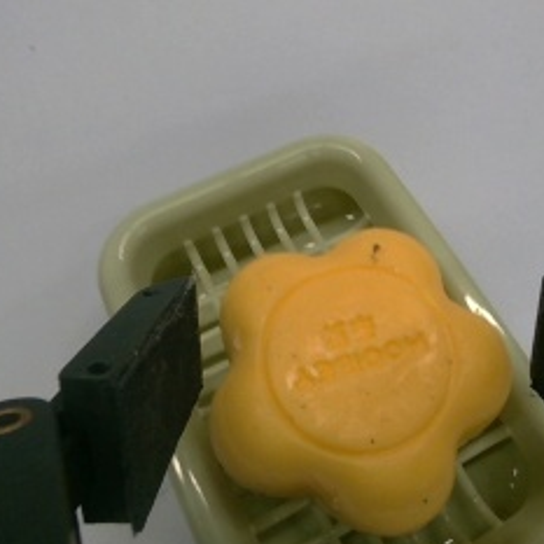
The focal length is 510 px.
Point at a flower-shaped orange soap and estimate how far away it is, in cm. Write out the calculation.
Pixel: (370, 381)
Edge pixels: (223, 322), (489, 423)
Apparent size = √((489 - 223)² + (423 - 322)²) = 285 px
Physical size ≈ 5.8 cm
Distance = focal length × physical size / apparent size = 510 × 5.8 / 285 = 10.4 cm
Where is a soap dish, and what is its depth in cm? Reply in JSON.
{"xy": [318, 192], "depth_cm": 15.2}
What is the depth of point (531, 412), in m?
0.116
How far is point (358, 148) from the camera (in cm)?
14.4
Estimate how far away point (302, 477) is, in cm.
9.4
